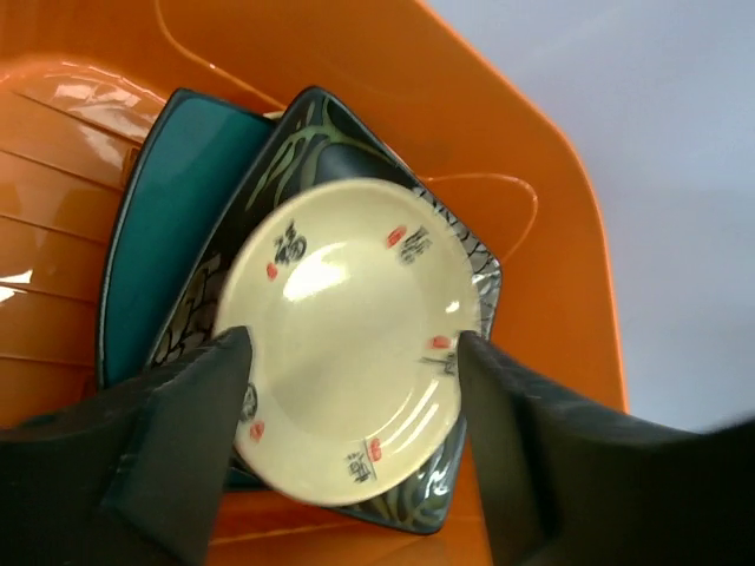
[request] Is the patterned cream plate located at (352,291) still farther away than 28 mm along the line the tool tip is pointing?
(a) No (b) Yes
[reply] b
